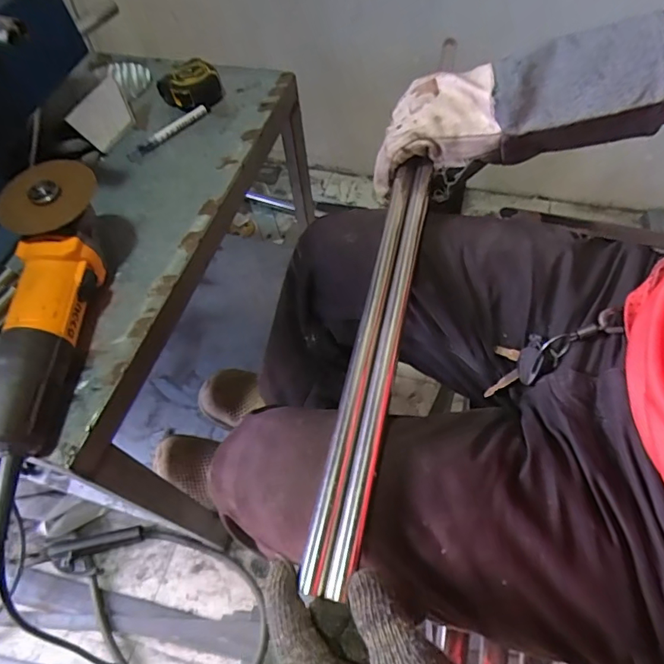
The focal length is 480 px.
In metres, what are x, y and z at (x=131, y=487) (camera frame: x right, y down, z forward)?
(-0.217, 0.169, 0.517)

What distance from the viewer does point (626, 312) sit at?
1.273ft

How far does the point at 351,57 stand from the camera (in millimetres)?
1252

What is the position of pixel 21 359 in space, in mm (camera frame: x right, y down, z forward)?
(-266, 23, 409)

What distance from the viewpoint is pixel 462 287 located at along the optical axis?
1.455 ft

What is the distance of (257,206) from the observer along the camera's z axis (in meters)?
1.339

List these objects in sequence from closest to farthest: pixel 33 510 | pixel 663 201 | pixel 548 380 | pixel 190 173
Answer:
pixel 548 380, pixel 190 173, pixel 33 510, pixel 663 201

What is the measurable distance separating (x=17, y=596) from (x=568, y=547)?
94.4cm

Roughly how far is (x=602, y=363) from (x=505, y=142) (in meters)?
0.219

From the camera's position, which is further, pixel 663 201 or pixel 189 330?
pixel 663 201

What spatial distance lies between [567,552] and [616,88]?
37.4 cm

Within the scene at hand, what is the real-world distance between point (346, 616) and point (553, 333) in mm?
281

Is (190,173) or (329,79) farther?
(329,79)

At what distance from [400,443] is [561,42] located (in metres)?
0.386

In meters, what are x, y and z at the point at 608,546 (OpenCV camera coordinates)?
(0.182, 0.141, 0.314)

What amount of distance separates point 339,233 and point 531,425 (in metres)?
0.247

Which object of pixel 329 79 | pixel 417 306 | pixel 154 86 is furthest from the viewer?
pixel 329 79

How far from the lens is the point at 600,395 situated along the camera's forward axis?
1.236 feet

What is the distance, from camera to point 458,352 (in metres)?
0.465

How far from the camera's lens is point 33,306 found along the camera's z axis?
43.7 cm

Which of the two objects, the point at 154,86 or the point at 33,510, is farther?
the point at 33,510

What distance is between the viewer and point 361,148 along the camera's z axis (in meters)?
1.468

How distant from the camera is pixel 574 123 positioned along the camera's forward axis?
42.0 centimetres
